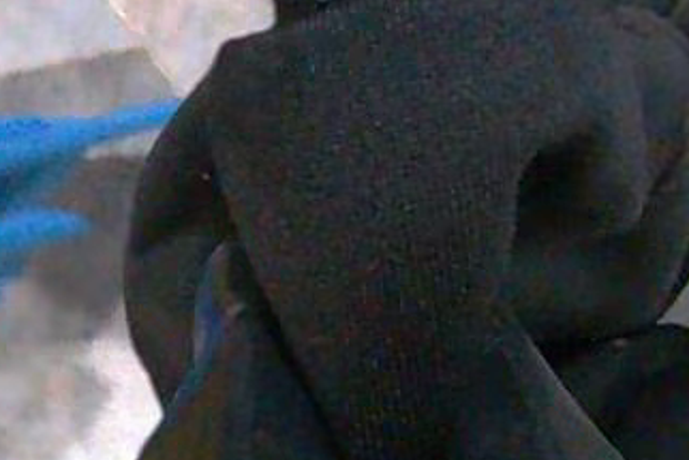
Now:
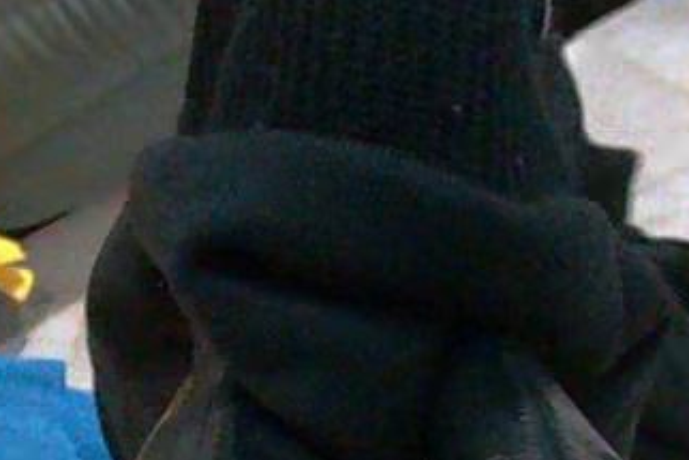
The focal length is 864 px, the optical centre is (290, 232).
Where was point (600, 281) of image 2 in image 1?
on the gripper
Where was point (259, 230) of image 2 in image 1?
moved
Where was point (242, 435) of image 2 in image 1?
on the gripper
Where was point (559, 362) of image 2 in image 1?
on the gripper
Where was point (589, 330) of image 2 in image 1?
on the gripper
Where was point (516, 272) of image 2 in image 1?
on the gripper
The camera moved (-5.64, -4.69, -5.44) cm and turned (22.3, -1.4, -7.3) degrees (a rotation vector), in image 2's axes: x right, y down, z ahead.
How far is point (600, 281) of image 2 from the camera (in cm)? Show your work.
Same point in image 1: it moves with the camera, so can't triangulate
Depth by eye ≈ 7.8 cm
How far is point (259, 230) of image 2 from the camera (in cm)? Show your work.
Same point in image 1: it moved, so can't triangulate
Depth by eye ≈ 6.8 cm
